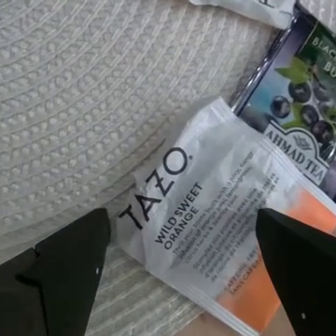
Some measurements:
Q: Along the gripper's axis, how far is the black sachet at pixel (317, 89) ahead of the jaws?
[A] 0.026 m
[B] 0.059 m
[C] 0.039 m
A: [A] 0.026 m
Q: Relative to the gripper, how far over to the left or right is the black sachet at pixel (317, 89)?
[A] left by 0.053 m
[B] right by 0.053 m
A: [B] right by 0.053 m
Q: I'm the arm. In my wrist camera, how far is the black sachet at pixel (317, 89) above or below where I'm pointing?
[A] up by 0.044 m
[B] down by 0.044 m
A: [A] up by 0.044 m
